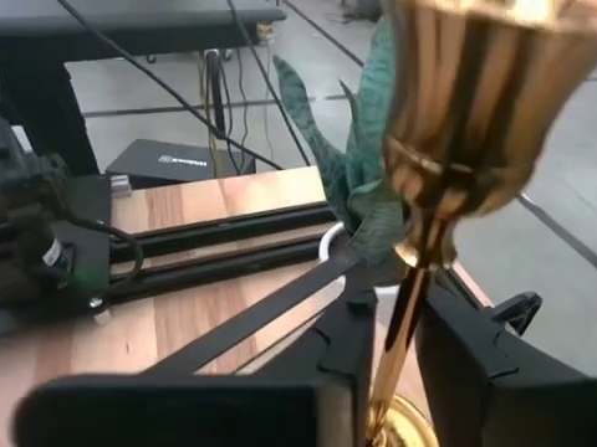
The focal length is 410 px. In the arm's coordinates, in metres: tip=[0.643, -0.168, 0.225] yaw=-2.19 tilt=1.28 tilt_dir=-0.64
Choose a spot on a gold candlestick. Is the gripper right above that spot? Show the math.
Gold candlestick: at (455, 149)
Going straight down, the gripper lands: below the image
Gap right in the image ≈ 0.002 m
Gap up in the image ≈ -0.016 m, ignoring height (the point only appears above the landing spot because of the viewpoint)
Image right, in the arm's axes = (cos(yaw), sin(yaw)) = (cos(-2.19), sin(-2.19)) = (-0.580, -0.814)
Image up, in the arm's axes = (-sin(yaw), cos(yaw)) = (0.814, -0.580)
Move = gap right × image right + gap up × image up = 0.002 × (-0.580, -0.814) + (-0.016) × (0.814, -0.580) = (-0.014, 0.008) m
Target = tip + move = (0.643, -0.168) + (-0.014, 0.008) = (0.629, -0.160) m
Length of the move = √((-0.014)² + 0.008²) = 0.016 m
Lined up (within 0.02 m)? 0.016 < 0.02, so yes
